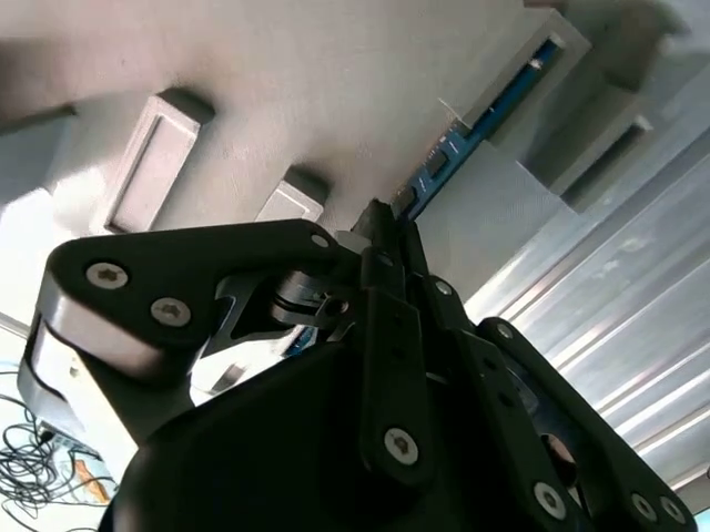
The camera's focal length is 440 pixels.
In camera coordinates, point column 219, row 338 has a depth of 10.1 cm.
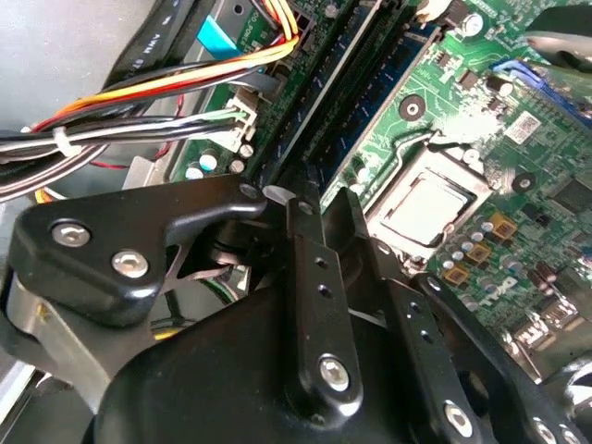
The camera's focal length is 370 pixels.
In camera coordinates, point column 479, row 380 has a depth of 9.7 cm.
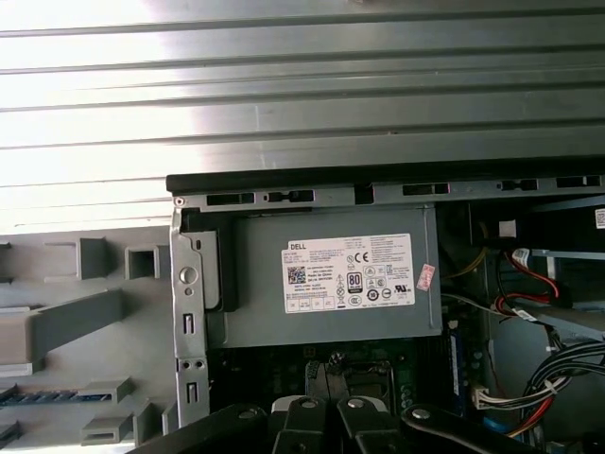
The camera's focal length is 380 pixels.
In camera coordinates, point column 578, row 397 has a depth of 38.2 cm.
